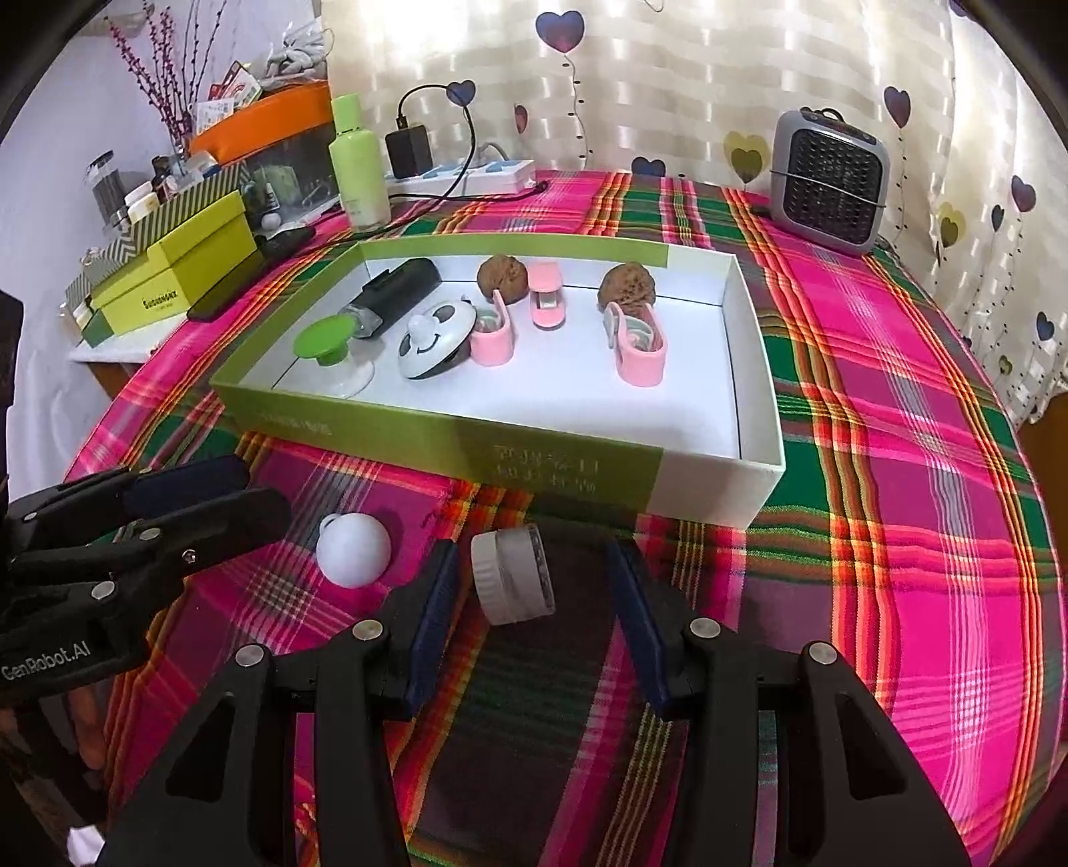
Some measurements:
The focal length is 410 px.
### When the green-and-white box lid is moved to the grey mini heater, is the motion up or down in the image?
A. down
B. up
B

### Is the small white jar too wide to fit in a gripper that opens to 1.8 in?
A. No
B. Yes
A

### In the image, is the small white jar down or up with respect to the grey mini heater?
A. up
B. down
B

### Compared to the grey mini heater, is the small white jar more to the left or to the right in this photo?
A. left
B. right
A

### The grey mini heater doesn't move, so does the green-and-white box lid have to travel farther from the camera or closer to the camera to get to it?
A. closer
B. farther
B

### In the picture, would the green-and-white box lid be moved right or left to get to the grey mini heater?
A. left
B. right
B

